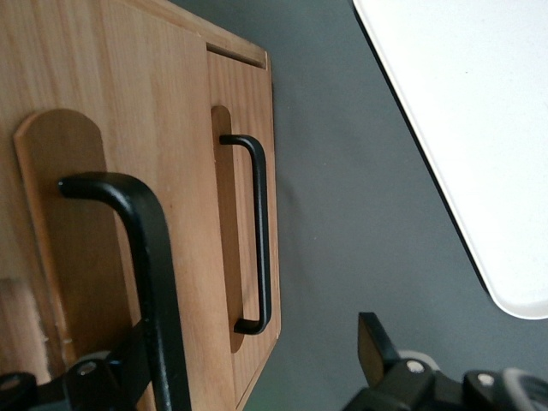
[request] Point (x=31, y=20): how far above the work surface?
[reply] approx. 267 mm
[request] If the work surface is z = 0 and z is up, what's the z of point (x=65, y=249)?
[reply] approx. 276 mm
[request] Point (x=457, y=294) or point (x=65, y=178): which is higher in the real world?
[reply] point (x=65, y=178)
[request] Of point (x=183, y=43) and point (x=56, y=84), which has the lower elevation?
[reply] point (x=183, y=43)
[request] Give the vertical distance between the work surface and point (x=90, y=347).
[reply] approx. 278 mm
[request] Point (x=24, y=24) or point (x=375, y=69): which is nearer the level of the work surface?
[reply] point (x=375, y=69)
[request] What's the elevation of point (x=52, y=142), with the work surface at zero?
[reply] approx. 271 mm
